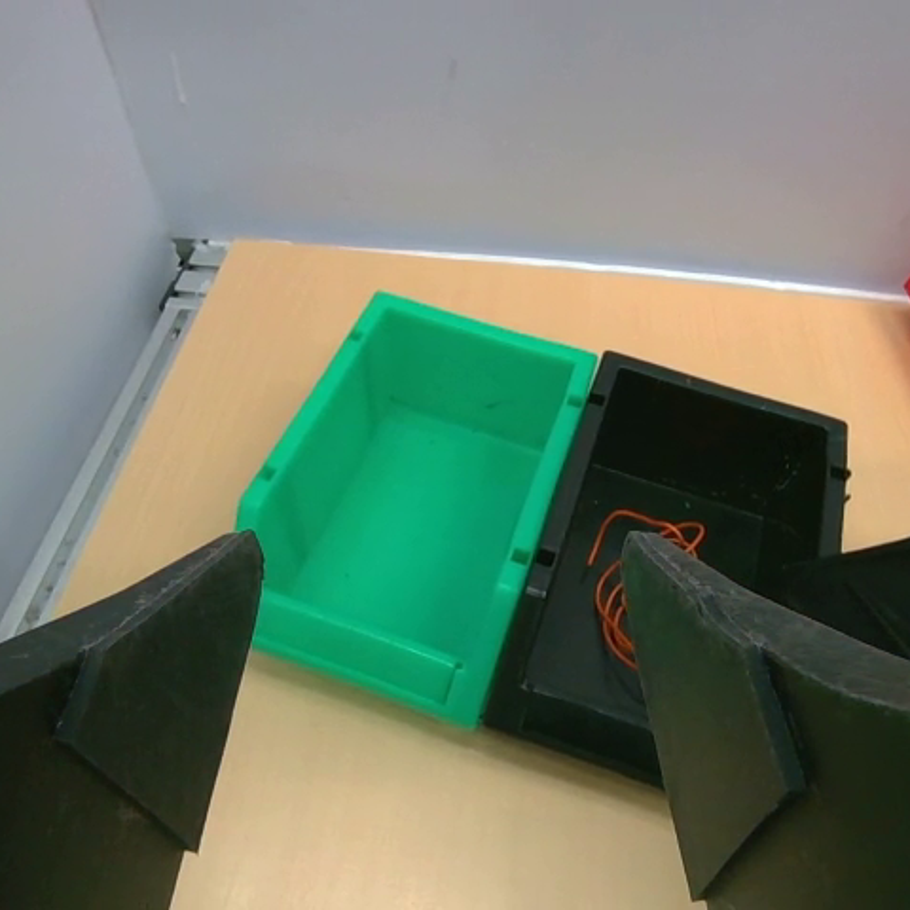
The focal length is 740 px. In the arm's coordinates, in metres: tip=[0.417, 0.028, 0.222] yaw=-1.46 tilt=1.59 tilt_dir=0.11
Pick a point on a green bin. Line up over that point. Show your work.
Green bin: at (408, 493)
Where the gripper would land: (444, 825)
Gap right in the picture ≈ -0.022 m
Gap up in the picture ≈ 0.162 m
Picture right, in the arm's axes = (cos(yaw), sin(yaw)) = (cos(-1.46), sin(-1.46)) = (0.111, -0.994)
Picture up, in the arm's axes = (-sin(yaw), cos(yaw)) = (0.994, 0.111)
Move = gap right × picture right + gap up × picture up = -0.022 × (0.111, -0.994) + 0.162 × (0.994, 0.111) = (0.159, 0.040) m
Target = tip + move = (0.417, 0.028) + (0.159, 0.040) = (0.576, 0.068) m
Distance to move = √(0.159² + 0.040²) = 0.164 m
Already lined up (within 0.02 m)? 0.164 ≥ 0.02, so no
